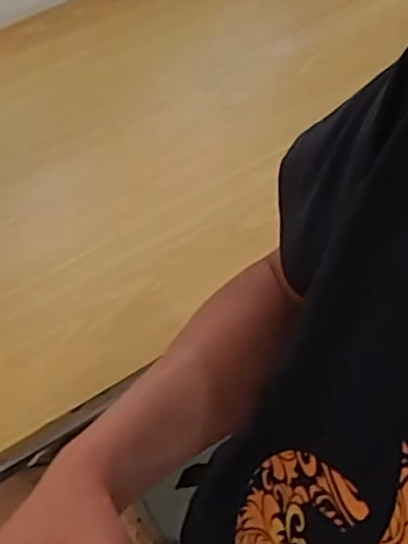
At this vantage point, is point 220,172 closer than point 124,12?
Yes

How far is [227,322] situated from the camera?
43.3 cm

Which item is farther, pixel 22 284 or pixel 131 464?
pixel 22 284

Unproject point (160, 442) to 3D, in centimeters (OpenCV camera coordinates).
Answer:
(-2.6, 9.9, 38.7)

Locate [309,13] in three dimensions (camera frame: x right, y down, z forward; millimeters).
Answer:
(152, -373, 942)

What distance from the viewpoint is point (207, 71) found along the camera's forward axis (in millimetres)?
879

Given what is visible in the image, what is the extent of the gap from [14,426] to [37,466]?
9.6 cm

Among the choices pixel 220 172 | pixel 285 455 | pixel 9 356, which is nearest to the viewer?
pixel 285 455

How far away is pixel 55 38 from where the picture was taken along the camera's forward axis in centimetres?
89.2

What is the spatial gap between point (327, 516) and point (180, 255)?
1.330ft

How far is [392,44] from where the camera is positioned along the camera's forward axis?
35.63 inches

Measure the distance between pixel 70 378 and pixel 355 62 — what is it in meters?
0.57

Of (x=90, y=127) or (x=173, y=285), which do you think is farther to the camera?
(x=90, y=127)

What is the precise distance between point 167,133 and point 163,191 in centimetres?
8.7

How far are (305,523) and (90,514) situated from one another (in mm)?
150

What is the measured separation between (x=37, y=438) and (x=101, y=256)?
0.21 metres

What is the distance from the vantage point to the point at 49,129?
812 mm

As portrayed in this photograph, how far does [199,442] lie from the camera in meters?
0.41

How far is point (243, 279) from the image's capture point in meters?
0.47

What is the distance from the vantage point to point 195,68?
88.3cm

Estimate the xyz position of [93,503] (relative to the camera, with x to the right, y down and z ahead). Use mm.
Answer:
(-53, 110, 316)

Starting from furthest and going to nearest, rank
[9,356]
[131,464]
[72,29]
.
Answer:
[72,29] > [9,356] > [131,464]

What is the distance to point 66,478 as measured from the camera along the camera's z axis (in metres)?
0.33
